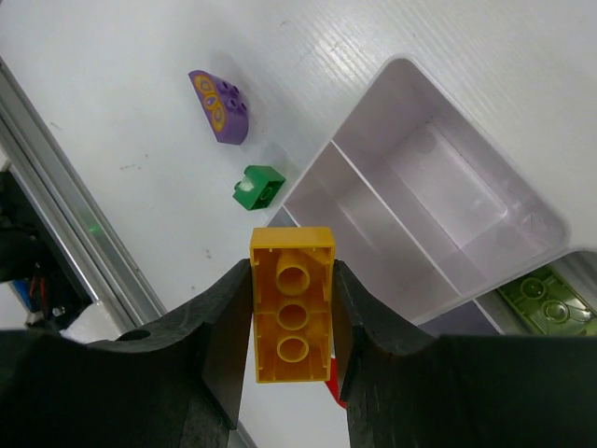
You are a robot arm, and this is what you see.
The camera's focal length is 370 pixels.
Estimate how much forward motion is left before the fingertips draw level with the green lego located at (259, 184). In cm, please. Return JSON.
=> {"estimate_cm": 12.4}
How far is the yellow lego located at (291, 257) from me, looking through this camera (cm)? Return JSON.
=> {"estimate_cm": 13.6}
to reach the green lego located at (259, 184) do the jaws go right? Return JSON.
=> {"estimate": false}
